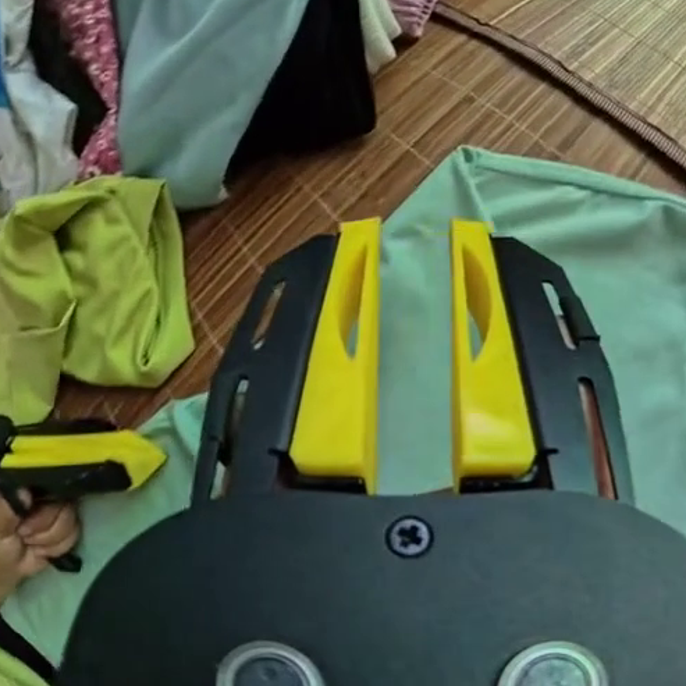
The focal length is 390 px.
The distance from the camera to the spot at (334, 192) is 26.1 centimeters.
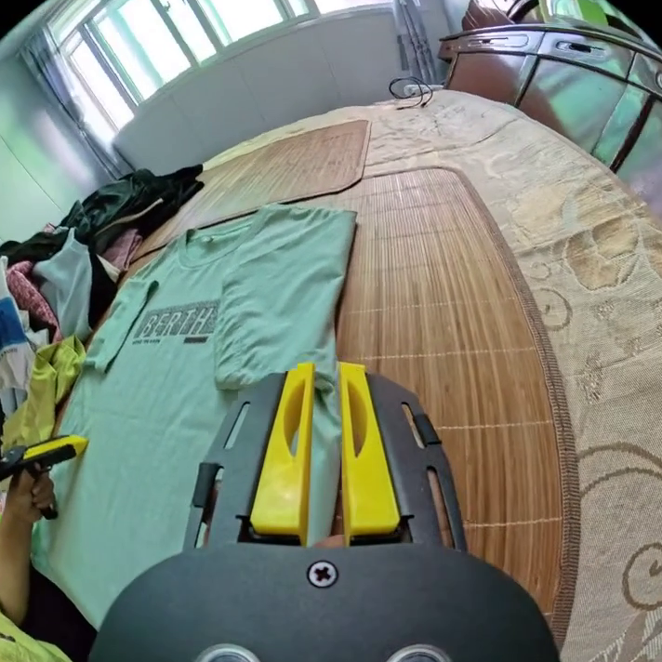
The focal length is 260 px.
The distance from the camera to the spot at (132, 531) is 18.6 centimeters.
